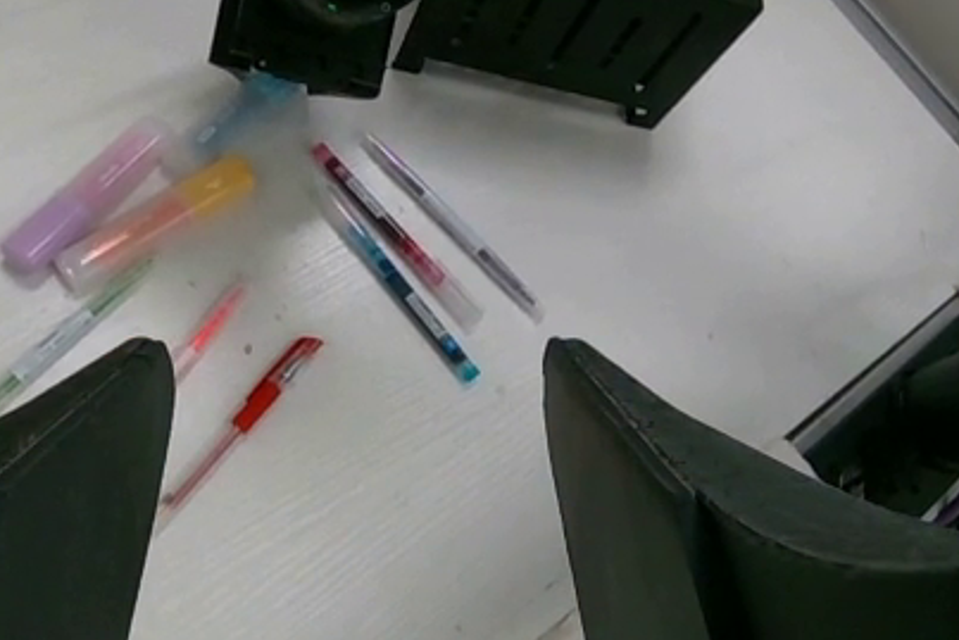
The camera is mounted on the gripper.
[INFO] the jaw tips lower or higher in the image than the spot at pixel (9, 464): Higher
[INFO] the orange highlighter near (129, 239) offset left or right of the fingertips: 13.3 centimetres to the left
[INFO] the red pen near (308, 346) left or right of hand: Left
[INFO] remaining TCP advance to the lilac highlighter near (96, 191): 26.1 centimetres
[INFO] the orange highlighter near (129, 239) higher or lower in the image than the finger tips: Higher
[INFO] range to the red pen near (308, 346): 50.1 centimetres
